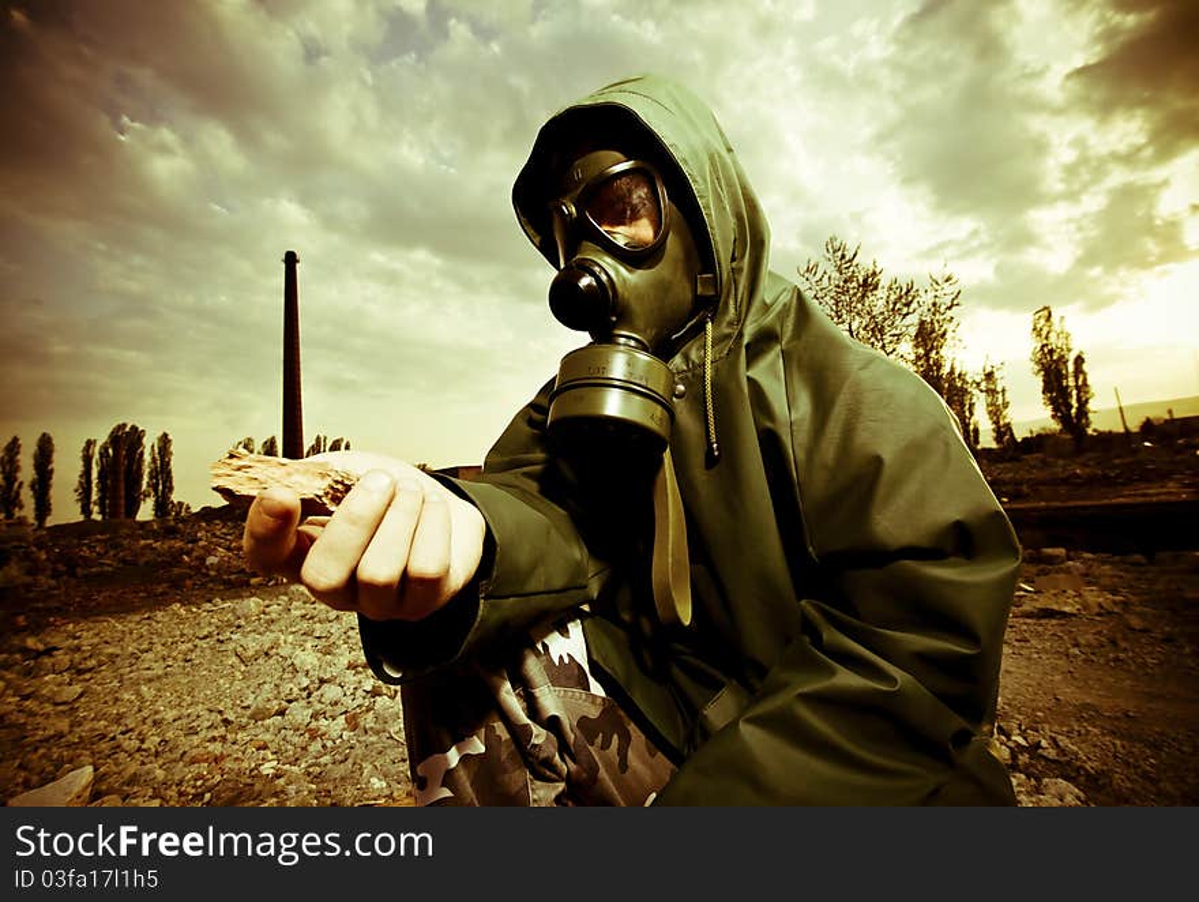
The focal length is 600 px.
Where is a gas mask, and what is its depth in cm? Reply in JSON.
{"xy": [628, 338], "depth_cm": 66.9}
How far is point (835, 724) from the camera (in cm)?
47.6
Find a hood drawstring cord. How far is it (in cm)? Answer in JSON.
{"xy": [707, 394], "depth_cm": 65.1}
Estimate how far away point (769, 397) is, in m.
0.621
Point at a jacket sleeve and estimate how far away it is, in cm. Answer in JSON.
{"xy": [875, 615], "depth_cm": 51.9}
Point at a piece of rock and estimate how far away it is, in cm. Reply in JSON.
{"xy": [284, 473], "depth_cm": 41.7}
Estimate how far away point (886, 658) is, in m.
0.495
